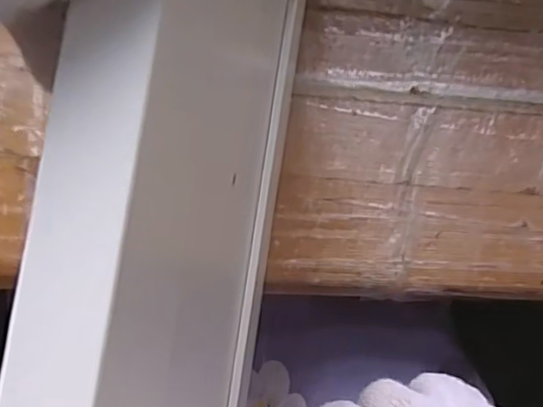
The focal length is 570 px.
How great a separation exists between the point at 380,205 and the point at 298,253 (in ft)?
0.165

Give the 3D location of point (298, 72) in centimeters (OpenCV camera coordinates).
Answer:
(1.7, -6.8, 32.2)

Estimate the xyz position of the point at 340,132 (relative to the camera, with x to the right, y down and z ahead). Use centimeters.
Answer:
(3.8, -3.7, 31.4)

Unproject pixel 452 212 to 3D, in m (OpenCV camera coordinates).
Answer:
(0.097, 0.004, 0.299)

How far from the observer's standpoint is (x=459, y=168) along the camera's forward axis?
304 mm

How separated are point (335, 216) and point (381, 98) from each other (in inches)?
2.73

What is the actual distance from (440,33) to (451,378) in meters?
0.190

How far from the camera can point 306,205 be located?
1.013 feet

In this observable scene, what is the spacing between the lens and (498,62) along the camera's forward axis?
31.2cm

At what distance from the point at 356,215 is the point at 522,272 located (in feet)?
0.315

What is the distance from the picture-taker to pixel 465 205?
0.982 feet

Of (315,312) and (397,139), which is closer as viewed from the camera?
(397,139)

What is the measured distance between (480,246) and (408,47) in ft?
0.379

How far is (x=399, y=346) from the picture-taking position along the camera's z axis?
376mm

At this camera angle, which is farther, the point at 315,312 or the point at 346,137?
the point at 315,312

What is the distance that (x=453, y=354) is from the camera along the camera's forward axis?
14.46 inches

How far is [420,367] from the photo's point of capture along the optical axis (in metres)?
0.367

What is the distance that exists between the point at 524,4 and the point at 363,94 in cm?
10.7

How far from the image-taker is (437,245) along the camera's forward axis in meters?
0.297

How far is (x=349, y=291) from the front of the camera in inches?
12.02
